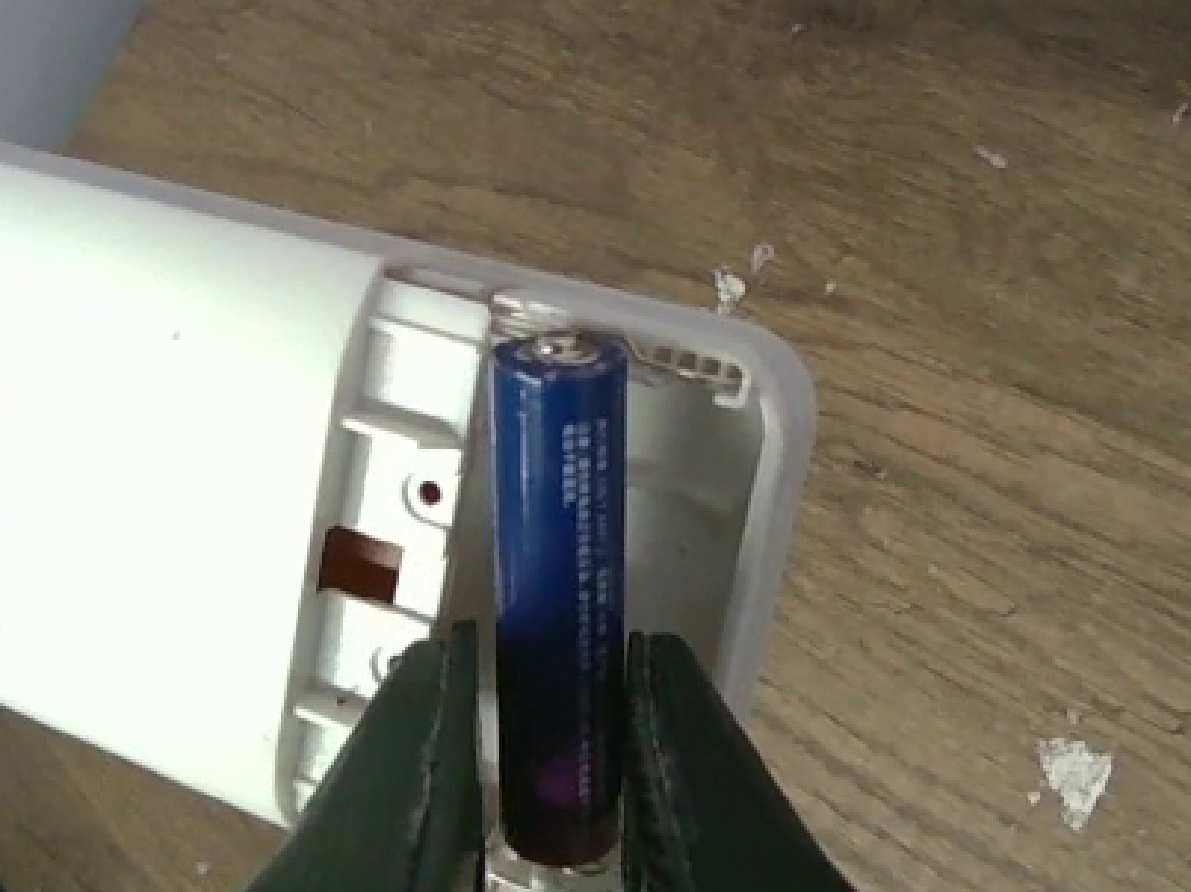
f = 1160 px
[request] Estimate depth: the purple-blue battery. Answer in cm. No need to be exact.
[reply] 8
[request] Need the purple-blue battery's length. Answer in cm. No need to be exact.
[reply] 4
